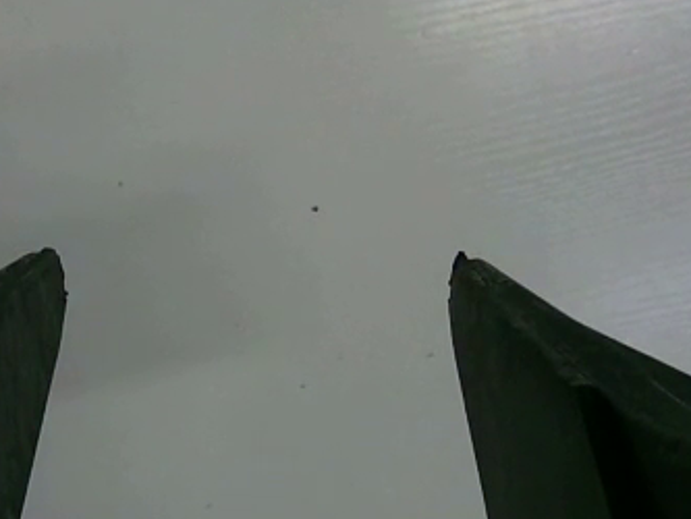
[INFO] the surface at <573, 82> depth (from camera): 33.1 cm
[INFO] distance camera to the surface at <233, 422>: 36.6 cm
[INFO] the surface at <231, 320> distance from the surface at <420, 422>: 9.4 cm
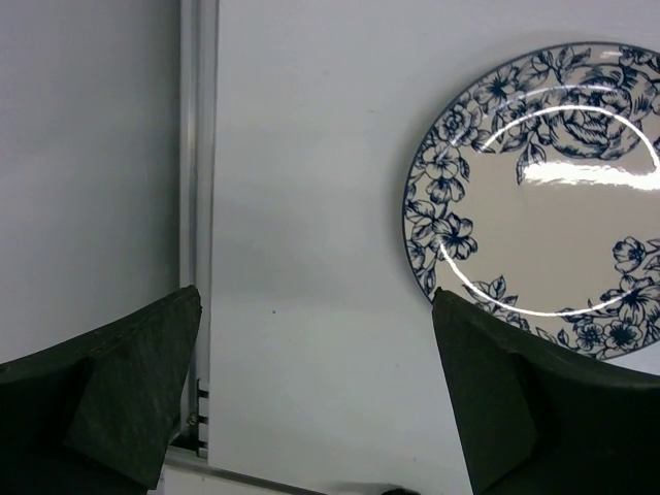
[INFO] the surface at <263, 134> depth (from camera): 32.3 cm
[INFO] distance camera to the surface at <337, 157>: 31.5 cm
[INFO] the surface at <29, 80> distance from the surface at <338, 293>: 28.2 cm
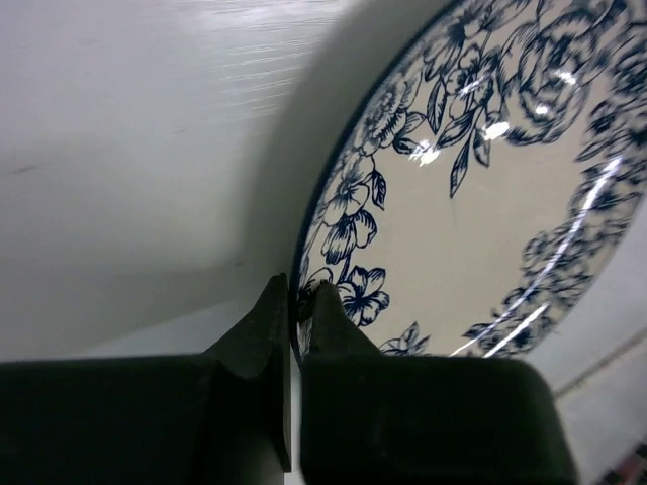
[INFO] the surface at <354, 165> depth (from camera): 13.0 cm
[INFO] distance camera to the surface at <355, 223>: 14.1 cm
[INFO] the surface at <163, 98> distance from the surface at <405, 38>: 7.5 cm
